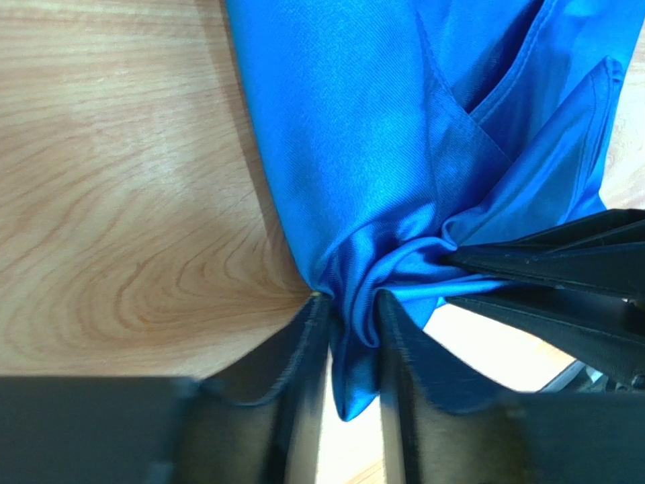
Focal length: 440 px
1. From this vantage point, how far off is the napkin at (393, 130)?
Looks like 13.2 centimetres.
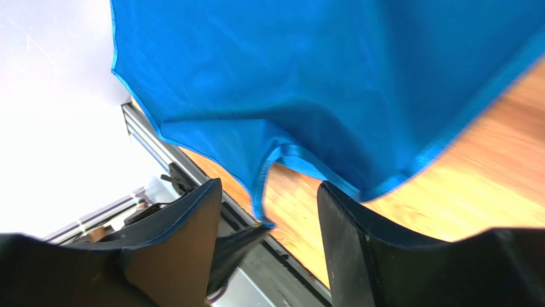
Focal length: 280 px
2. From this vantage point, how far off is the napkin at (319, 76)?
Looks like 21.0 centimetres.
